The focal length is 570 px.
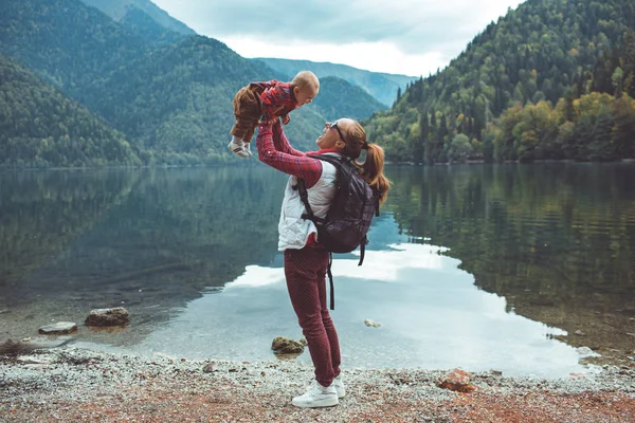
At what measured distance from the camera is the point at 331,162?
6070mm

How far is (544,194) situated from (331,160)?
48.9 m

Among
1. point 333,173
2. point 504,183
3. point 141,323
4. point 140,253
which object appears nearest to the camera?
point 333,173

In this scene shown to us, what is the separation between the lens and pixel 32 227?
35531 millimetres

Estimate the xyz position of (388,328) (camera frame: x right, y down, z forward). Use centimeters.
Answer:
(169, 277, 1345)

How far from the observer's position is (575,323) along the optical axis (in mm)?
13445

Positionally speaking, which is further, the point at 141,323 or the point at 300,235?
the point at 141,323

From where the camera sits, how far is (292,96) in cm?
584

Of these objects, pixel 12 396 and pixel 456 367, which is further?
pixel 456 367

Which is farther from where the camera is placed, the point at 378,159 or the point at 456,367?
the point at 456,367

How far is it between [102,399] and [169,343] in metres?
5.33

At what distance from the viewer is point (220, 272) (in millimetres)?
21344

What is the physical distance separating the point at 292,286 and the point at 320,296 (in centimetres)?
50

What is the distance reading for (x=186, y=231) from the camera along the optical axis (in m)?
34.2

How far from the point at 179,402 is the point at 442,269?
15192 millimetres

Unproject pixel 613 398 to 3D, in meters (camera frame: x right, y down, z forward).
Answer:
(3.82, 2.41, 7.33)

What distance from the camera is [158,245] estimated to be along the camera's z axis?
28375 millimetres

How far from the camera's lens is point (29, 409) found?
6.50 m

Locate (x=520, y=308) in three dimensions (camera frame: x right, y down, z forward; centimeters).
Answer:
(535, 256, 1499)

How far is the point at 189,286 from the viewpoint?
61.6ft

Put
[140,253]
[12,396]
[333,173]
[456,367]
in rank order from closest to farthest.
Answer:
1. [333,173]
2. [12,396]
3. [456,367]
4. [140,253]

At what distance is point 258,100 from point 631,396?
6.41 metres

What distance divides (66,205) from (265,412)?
50.9m
